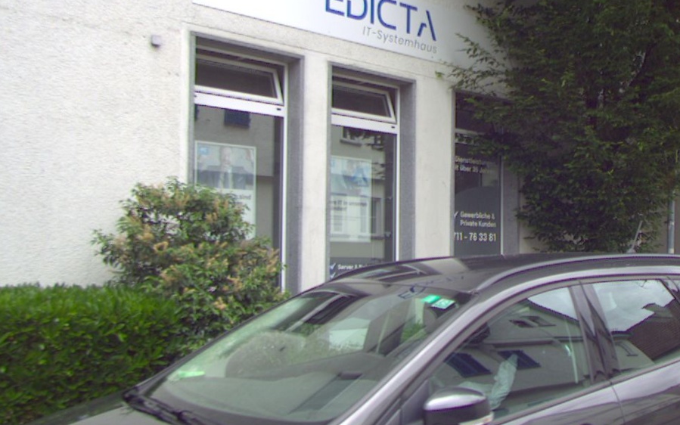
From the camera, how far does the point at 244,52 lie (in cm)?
696

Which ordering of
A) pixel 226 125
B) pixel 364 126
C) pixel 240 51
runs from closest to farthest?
pixel 240 51 < pixel 364 126 < pixel 226 125

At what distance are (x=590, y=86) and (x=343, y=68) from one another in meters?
2.60

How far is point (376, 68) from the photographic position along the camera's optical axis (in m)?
7.58

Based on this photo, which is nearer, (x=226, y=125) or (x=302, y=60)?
(x=302, y=60)

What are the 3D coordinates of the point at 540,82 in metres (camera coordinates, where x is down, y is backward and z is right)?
(-1.47, -8.59, 2.34)

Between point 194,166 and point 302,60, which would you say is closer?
point 194,166

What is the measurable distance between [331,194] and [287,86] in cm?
107

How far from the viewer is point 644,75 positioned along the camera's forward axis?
8158mm

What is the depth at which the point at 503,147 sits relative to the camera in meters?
8.35

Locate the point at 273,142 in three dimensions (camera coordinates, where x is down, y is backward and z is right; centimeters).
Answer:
(-175, -1999, -169)

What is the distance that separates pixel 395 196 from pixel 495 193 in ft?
4.87

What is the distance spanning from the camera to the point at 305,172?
7091 millimetres

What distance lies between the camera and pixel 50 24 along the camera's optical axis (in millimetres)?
5850

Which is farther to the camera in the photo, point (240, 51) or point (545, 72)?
point (545, 72)

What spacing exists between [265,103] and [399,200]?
1782 mm

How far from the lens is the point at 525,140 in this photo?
28.8 ft

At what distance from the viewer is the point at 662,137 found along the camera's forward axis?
7.50 meters

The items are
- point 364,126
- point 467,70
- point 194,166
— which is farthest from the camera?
point 467,70

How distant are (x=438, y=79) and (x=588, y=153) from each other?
180cm

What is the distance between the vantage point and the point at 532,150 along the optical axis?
8.27 m

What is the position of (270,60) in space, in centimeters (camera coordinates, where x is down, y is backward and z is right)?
(-137, -715, -63)

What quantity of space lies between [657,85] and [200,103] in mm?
4561
